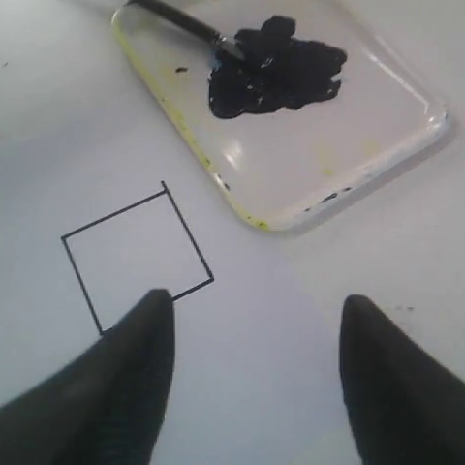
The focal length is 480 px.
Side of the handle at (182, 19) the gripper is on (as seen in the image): right
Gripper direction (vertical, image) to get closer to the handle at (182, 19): up.
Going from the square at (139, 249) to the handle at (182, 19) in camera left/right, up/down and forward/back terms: 1.9 cm right, 19.2 cm up and 7.3 cm forward.
